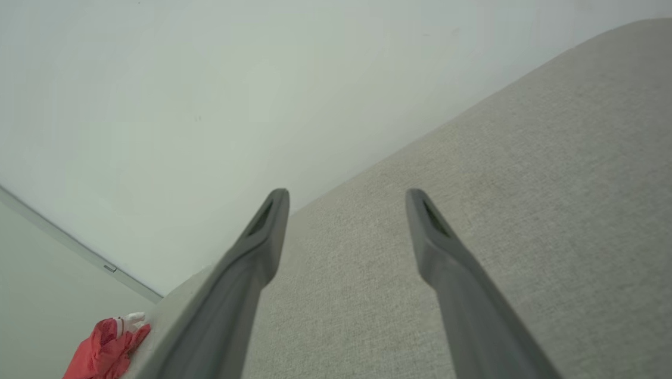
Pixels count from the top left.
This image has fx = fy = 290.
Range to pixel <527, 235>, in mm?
around 218 millimetres
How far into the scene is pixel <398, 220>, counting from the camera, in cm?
around 32.1 centimetres
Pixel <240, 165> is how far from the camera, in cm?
around 71.8 centimetres
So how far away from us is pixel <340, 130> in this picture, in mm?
around 646 millimetres
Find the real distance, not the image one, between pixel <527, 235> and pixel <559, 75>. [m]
around 0.253 metres
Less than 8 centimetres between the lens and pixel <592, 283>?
no
